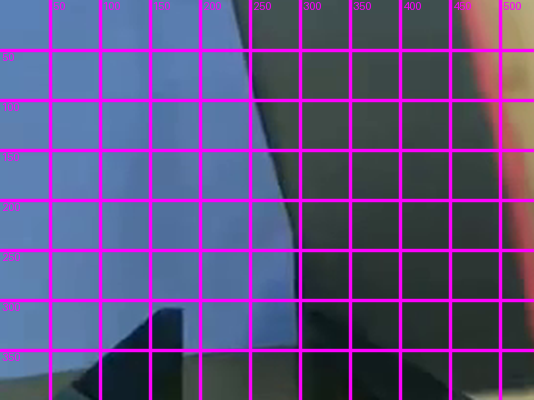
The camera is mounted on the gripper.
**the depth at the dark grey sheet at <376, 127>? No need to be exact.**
about 12 centimeters

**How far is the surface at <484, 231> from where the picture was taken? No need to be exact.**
about 12 centimeters

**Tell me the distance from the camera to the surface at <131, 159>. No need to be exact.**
about 13 centimeters

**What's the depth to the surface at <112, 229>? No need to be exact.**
about 13 centimeters

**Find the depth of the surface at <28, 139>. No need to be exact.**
about 13 centimeters

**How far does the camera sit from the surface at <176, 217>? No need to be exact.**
about 13 centimeters

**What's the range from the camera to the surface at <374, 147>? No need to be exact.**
about 12 centimeters

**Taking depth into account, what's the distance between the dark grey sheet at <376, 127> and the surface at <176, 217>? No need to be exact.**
about 4 centimeters

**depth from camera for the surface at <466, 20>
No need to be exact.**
about 11 centimeters

